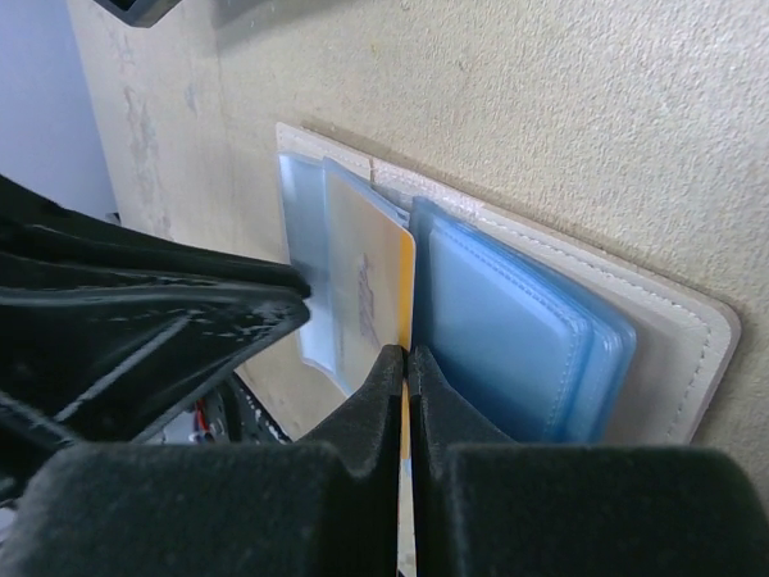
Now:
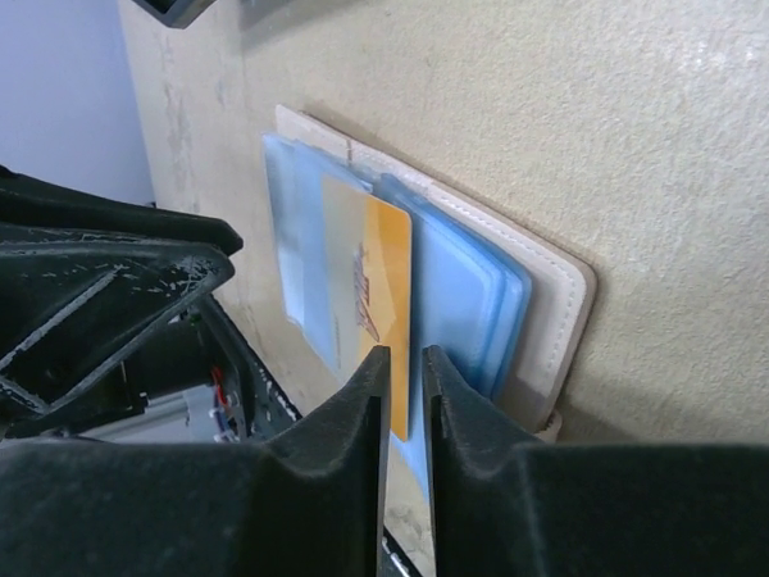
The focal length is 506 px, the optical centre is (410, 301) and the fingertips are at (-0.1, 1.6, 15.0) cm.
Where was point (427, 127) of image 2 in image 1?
[459, 143]
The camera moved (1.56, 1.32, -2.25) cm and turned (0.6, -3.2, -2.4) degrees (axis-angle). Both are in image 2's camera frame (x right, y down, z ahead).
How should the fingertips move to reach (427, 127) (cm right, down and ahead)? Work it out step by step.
In image 1: (459, 143)
Lens distortion: small
Without the rotation = (459, 143) rotated by (-0.6, 3.2, 2.4) degrees = (494, 150)
Shift in x = 494 - 427 = 67 px
Pixels from centre = 494 - 410 = 84 px
Depth = (focal length * move right - pixels from centre * move ahead) / shift = (506 * 1.56 - 84 * (-2.25)) / 67 = (789.36 - (-189)) / 67 = 978.36 / 67 = 14.6 cm
Right of the camera = (x - centre x) * depth / focal length = (427 - 410) * 14.6 / 506 = 0.5 cm
Down from the camera = (y - centre y) * depth / focal length = (127 - 301) * 14.6 / 506 = -5.0 cm
From the fingertips = (right, down, depth) - fingertips = (0.5, -5.0, 14.6) - (-0.1, 1.6, 15.0) = (0.6, -6.6, -0.4) cm
Between the fingers? no
